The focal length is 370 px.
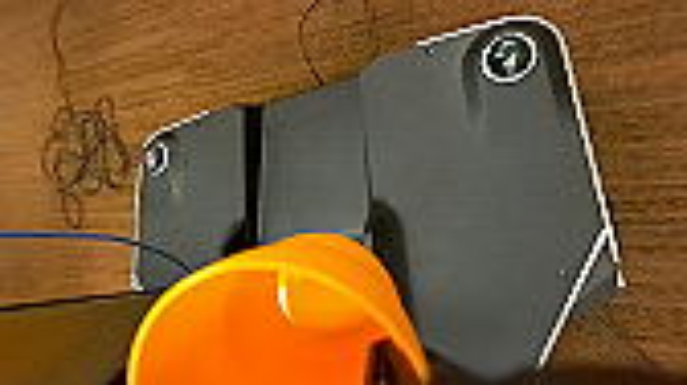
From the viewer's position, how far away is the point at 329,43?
688mm

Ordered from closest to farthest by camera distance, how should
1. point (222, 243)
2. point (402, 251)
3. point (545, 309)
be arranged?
point (545, 309), point (402, 251), point (222, 243)

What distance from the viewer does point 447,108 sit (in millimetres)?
429

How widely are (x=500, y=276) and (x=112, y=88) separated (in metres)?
1.097

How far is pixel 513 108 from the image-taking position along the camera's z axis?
0.398 metres

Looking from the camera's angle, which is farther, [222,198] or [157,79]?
[157,79]

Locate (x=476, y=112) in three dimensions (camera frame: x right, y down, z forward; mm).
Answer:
(150, -90, 414)

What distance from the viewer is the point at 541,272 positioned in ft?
1.185

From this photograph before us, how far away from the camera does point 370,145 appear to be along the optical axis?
46.0 centimetres

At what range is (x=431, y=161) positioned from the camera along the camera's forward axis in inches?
16.75

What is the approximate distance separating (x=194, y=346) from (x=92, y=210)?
3.536 feet

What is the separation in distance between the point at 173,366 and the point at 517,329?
34.2 centimetres

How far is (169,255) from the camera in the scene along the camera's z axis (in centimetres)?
55.0

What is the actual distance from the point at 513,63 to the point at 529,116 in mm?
61

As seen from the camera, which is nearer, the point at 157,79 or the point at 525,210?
the point at 525,210

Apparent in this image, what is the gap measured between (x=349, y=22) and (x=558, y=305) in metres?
0.570

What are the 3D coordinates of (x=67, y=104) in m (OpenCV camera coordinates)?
(-0.791, -0.254, 1.059)

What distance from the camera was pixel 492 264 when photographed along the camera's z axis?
15.06 inches

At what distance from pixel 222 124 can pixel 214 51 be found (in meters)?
0.373

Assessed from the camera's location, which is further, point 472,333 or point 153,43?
point 153,43

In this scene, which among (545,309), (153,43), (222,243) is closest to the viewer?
(545,309)

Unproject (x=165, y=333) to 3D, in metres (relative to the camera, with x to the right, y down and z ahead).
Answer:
(-0.054, 0.043, 0.112)

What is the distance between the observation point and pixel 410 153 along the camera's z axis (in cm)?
43.6
